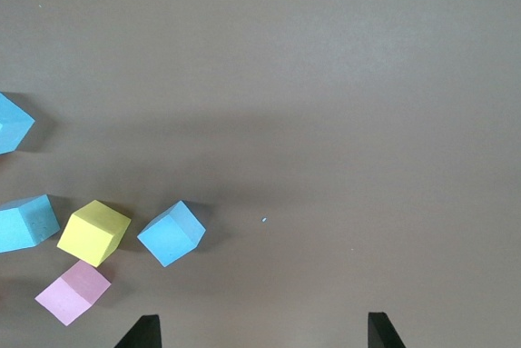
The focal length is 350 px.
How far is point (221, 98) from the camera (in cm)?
48.6
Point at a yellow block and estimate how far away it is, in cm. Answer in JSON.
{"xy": [95, 230], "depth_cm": 48.5}
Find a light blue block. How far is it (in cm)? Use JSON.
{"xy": [14, 122], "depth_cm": 46.6}
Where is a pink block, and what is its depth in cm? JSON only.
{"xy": [74, 292], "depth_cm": 51.3}
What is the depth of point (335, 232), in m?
0.545
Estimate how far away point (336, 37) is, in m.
0.461
